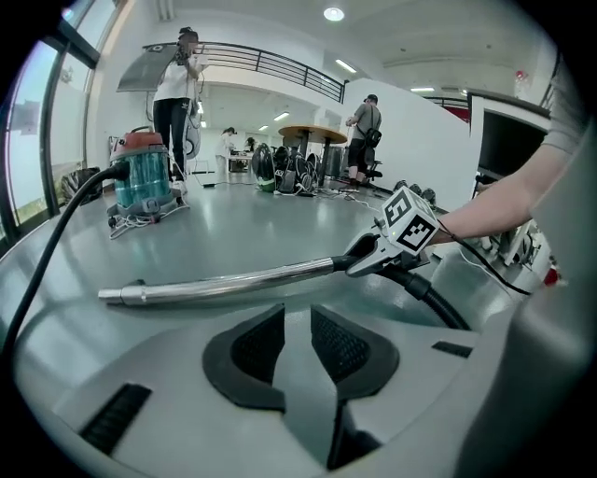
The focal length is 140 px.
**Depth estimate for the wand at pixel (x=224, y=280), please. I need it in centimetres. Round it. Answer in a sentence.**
From the viewpoint of this photo, the wand at pixel (x=224, y=280) is 24 centimetres away.

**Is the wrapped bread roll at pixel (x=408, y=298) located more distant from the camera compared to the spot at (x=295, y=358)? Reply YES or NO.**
I don't see the wrapped bread roll anywhere in the frame.

